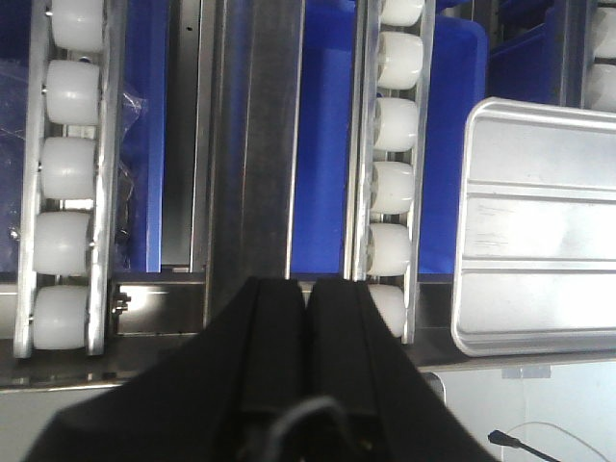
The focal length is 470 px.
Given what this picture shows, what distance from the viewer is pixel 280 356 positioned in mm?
83

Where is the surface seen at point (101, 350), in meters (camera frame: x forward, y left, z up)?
(0.238, 0.098, -0.071)

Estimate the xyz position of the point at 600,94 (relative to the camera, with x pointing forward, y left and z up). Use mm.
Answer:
(306, -195, 73)

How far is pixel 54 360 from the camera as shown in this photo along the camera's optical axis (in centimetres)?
23.0

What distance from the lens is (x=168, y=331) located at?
26.0cm

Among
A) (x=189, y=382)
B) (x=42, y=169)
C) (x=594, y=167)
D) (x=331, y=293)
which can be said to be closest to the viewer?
(x=189, y=382)

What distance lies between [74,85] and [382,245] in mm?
175

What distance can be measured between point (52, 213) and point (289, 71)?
0.137 metres

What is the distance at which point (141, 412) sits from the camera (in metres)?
0.061

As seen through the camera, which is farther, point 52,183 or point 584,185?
point 584,185

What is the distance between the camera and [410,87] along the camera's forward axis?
0.861 feet

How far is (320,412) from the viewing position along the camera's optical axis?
7.1 centimetres

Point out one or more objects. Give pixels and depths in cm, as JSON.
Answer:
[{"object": "steel divider rail", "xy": [255, 143], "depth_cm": 24.4}]

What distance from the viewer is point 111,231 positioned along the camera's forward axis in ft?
0.776

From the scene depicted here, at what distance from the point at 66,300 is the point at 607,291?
11.60 inches

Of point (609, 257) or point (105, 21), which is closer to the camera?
point (105, 21)

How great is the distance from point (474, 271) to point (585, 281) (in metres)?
0.064

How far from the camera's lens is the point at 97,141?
0.754ft
